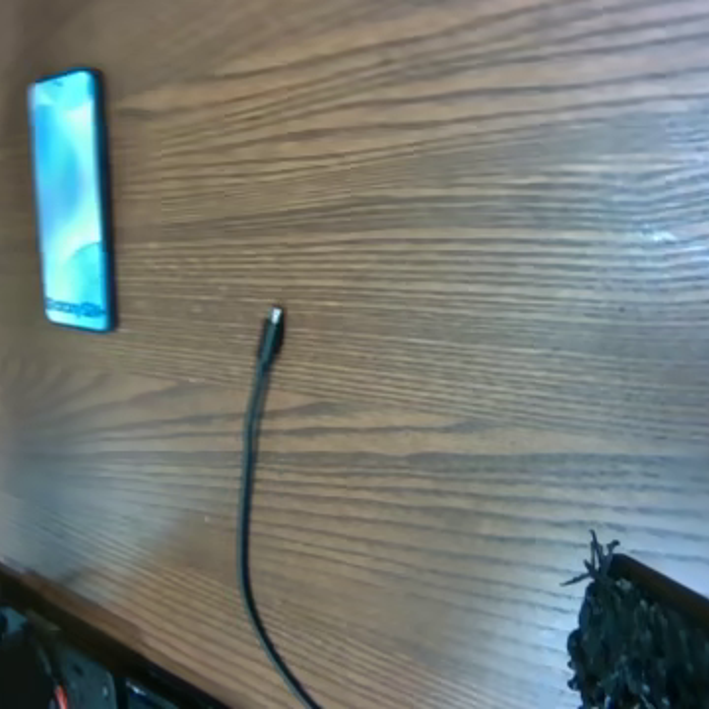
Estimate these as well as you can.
Depth aside, aligning with the phone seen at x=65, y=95 needs a move of 5.3 inches to the left and 2.0 inches up.
The estimated depth of the phone from the camera is 15.4 inches.
